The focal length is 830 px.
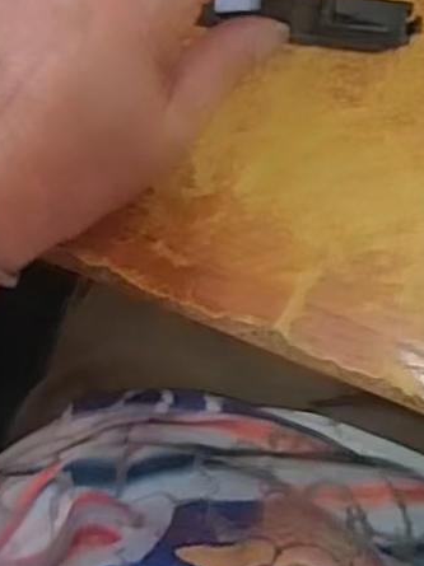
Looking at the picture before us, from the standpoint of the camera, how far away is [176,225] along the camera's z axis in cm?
29.8

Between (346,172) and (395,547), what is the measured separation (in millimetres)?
169

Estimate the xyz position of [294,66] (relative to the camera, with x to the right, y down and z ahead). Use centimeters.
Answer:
(3.0, -7.9, 29.9)

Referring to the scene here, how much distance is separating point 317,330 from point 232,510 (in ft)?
0.317

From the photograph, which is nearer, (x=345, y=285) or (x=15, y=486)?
(x=345, y=285)

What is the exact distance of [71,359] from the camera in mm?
454

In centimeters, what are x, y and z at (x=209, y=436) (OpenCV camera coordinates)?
(-0.1, 7.5, 42.2)

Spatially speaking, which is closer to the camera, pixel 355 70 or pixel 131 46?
pixel 131 46

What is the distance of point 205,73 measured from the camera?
0.270 metres

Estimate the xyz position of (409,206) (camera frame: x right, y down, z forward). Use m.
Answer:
(0.070, -0.027, 0.294)

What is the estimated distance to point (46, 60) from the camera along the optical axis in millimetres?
232

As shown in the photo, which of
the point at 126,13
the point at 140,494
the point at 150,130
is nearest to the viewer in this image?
the point at 126,13

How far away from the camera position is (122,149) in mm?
247

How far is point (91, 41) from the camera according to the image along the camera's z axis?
22.7 centimetres

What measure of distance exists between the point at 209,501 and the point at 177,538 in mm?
30

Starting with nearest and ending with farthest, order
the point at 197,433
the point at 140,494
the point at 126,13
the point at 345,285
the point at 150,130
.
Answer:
the point at 126,13, the point at 150,130, the point at 345,285, the point at 140,494, the point at 197,433

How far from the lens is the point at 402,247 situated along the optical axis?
29.4 centimetres

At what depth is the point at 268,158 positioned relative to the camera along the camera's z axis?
299mm

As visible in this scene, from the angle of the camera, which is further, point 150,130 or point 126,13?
point 150,130

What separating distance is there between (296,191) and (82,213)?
8.3cm

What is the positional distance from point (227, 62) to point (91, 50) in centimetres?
6.2

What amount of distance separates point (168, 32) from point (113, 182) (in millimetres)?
49

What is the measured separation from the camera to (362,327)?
294 millimetres
